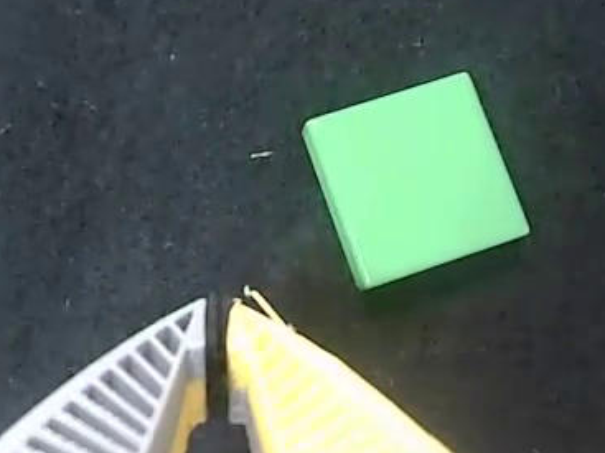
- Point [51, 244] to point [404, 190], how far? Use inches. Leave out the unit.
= 3
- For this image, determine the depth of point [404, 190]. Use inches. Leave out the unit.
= 6
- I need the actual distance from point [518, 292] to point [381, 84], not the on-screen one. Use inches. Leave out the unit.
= 2
